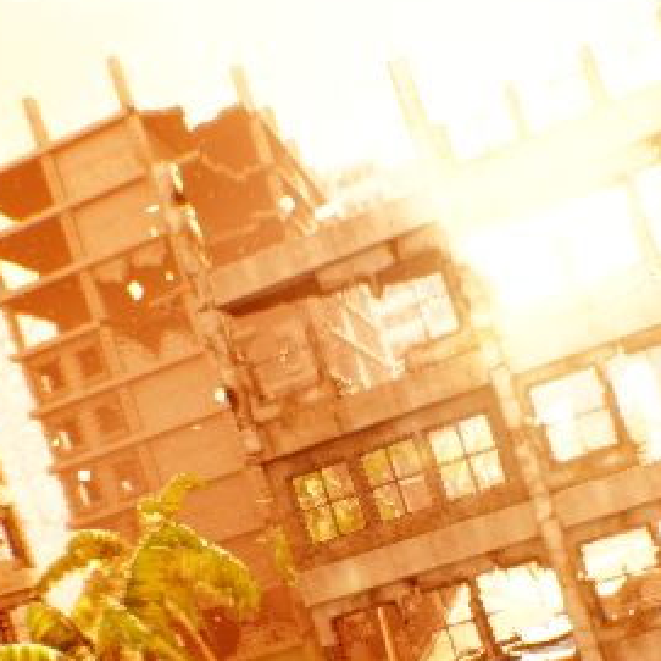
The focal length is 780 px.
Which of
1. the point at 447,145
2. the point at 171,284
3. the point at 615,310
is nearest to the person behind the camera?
the point at 615,310

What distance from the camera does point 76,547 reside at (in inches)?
901

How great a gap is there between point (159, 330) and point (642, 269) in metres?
35.4

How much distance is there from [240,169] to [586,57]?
128 feet

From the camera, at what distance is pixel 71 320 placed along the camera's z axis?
49531mm

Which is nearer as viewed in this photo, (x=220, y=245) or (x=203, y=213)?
(x=220, y=245)

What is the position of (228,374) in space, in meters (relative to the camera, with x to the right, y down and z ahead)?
(-1.97, 0.98, 15.84)

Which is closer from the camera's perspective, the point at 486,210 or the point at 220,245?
the point at 486,210

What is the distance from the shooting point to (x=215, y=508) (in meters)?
39.7

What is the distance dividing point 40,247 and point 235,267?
33.7m

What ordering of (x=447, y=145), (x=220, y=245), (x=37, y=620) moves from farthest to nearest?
1. (x=220, y=245)
2. (x=447, y=145)
3. (x=37, y=620)

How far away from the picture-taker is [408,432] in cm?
1495

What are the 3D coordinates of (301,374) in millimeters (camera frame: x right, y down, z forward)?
(-1315, 2416, 39174)

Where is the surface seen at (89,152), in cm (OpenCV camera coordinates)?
(-1211, -846, 4430)

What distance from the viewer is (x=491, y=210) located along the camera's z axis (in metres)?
16.3

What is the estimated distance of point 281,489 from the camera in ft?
50.5

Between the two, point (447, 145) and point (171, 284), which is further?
point (171, 284)

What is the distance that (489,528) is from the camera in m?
14.1

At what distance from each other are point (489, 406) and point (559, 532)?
273 cm

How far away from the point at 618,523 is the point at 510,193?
21.1 ft

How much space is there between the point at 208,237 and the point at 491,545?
3261 cm

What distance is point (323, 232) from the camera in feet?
52.0

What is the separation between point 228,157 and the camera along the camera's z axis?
50657 millimetres
